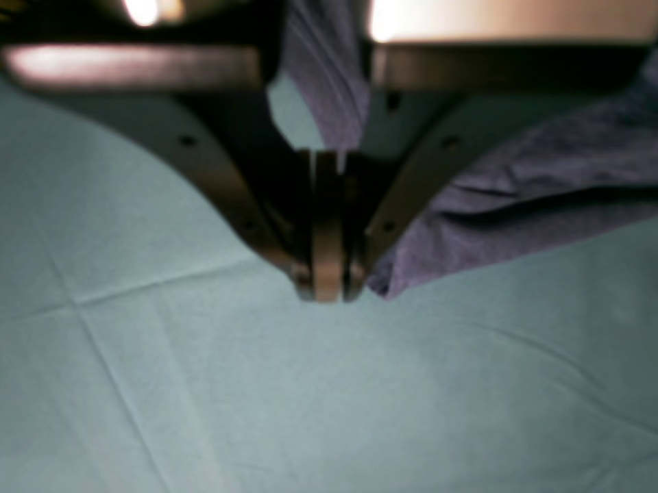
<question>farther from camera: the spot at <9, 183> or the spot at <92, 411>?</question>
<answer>The spot at <92, 411></answer>
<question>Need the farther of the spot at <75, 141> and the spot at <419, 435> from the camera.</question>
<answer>The spot at <419, 435></answer>
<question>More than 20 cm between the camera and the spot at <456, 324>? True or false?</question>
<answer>True</answer>
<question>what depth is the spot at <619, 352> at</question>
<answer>27.9 cm</answer>
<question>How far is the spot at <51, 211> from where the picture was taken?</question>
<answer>27.0 cm</answer>
